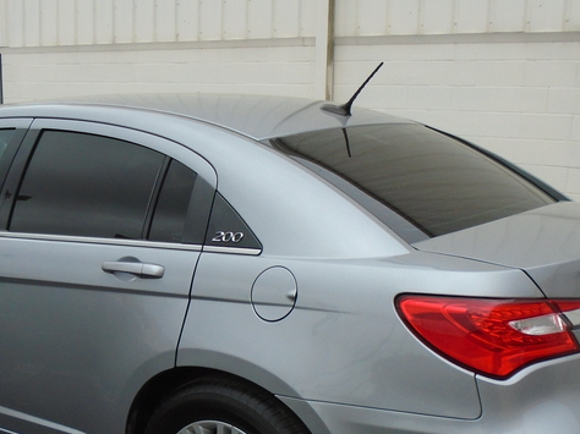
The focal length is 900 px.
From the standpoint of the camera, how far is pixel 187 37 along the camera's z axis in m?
9.62

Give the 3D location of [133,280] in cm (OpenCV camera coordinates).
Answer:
(-51, 21, 292)

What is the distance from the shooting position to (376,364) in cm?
243

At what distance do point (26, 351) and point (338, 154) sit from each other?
1334 mm

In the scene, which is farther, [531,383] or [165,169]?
[165,169]

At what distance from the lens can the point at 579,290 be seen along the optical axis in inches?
98.1

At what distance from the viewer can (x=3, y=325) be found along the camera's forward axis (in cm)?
329

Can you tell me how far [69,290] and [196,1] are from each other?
22.6 ft

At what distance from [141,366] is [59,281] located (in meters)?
0.48

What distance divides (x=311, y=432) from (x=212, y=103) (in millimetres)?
1495

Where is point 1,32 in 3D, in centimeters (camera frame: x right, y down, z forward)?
(-363, -232, 1131)

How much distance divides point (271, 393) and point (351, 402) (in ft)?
0.83

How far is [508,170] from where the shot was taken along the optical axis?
3739mm

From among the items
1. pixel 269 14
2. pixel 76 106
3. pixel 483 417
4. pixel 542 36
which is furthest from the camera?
pixel 269 14

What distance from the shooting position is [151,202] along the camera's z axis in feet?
10.0

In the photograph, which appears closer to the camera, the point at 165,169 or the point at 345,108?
the point at 165,169

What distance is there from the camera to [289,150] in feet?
9.88

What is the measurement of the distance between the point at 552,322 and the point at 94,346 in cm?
149

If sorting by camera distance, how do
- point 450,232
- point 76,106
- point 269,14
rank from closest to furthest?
point 450,232 < point 76,106 < point 269,14

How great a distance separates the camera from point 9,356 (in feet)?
10.8

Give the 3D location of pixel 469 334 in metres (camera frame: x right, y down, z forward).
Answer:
(0.46, 0.31, 2.35)

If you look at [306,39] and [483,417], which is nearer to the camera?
[483,417]

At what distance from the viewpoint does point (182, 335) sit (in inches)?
108
